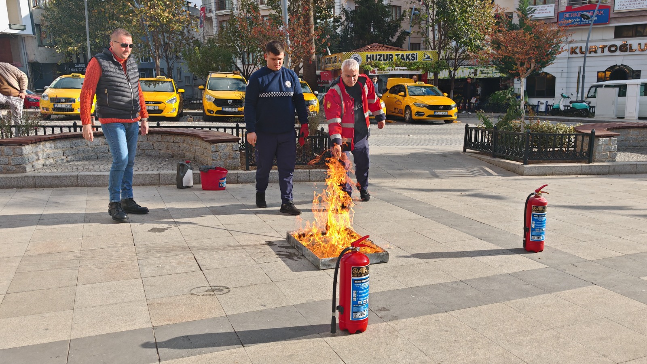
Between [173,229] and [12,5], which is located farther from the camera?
[12,5]

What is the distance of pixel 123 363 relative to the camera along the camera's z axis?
320cm

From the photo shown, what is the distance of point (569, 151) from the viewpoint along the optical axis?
10.9 m

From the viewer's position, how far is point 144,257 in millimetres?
5094

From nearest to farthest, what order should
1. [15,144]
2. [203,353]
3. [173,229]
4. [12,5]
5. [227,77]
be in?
[203,353]
[173,229]
[15,144]
[227,77]
[12,5]

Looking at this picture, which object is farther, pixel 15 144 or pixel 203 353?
pixel 15 144

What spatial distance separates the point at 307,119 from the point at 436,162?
210 inches

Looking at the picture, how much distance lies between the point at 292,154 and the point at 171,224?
169 cm

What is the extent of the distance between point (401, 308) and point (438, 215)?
3.15 m

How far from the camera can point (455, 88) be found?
4034cm

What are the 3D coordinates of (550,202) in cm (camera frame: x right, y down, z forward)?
(331, 30, 791)

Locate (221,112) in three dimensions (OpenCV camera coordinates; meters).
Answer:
(-3.59, -2.46, 19.12)

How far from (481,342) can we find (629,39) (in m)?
38.6

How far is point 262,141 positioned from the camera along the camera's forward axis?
6707 millimetres

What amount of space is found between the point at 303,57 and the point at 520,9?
71.1 feet

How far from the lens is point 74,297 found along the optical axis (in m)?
4.16

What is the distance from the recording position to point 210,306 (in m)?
4.01

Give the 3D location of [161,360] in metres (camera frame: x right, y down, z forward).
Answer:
(-0.97, 1.07, 3.24)

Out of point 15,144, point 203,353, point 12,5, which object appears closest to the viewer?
point 203,353

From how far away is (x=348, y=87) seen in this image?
7.04m

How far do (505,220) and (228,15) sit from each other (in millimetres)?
49039

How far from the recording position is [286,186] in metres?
6.79

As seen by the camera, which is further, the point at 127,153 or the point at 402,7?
the point at 402,7
